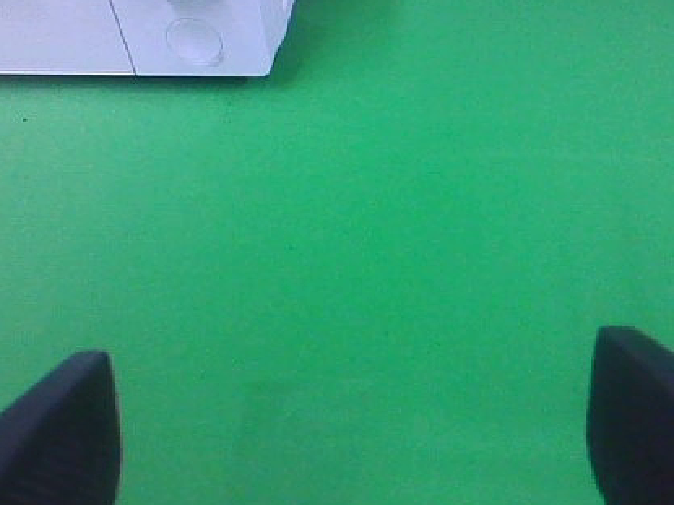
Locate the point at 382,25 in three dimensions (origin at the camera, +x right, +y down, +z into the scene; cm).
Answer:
(3.2, -16.2, 56.8)

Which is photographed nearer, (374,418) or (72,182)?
(374,418)

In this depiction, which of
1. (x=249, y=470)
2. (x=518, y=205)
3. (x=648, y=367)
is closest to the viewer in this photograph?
(x=648, y=367)

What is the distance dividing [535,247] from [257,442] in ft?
0.588

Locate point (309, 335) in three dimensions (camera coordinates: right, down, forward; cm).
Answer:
(-1.4, 4.1, 40.9)

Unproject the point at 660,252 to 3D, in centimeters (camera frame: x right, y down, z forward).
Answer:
(17.2, 0.0, 43.5)

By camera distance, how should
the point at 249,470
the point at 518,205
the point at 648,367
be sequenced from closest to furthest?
the point at 648,367
the point at 249,470
the point at 518,205

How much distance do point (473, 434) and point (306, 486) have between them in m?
0.078

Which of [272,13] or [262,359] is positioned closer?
[262,359]

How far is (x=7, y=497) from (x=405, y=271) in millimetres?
350

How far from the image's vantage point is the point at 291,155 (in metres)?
0.490

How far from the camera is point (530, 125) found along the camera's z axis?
49.9 cm

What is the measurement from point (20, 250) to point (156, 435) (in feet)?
0.465

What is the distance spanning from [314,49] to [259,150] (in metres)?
0.104

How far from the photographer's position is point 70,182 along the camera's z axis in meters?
0.480

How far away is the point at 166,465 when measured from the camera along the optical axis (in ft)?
1.216

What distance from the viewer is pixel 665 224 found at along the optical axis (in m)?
0.446

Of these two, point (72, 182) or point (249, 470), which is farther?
point (72, 182)

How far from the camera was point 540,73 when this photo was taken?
53.0 cm

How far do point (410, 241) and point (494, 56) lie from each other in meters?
0.174

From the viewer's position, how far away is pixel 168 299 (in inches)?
16.76

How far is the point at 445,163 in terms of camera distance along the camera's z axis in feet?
1.579

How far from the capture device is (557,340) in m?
0.403
